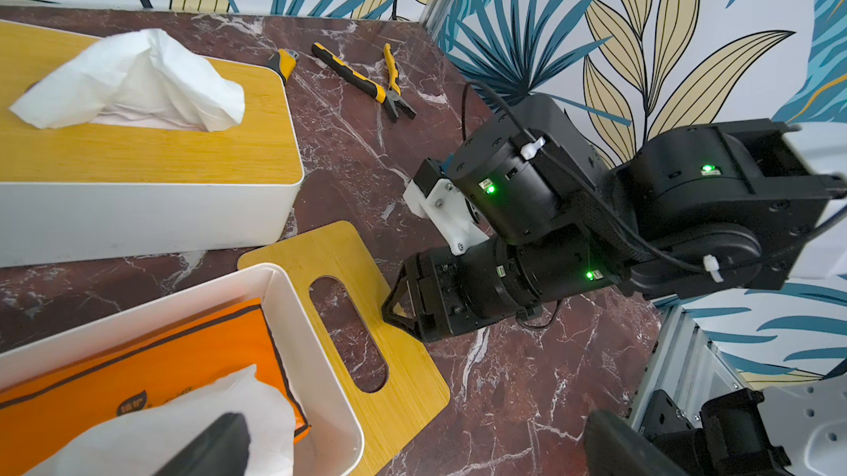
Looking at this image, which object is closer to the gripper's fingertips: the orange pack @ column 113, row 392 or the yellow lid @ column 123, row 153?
orange pack
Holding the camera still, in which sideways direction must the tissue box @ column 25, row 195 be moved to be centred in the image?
right
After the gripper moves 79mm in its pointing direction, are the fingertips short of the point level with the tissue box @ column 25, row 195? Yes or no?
yes
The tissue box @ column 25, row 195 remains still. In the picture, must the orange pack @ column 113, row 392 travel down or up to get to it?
up
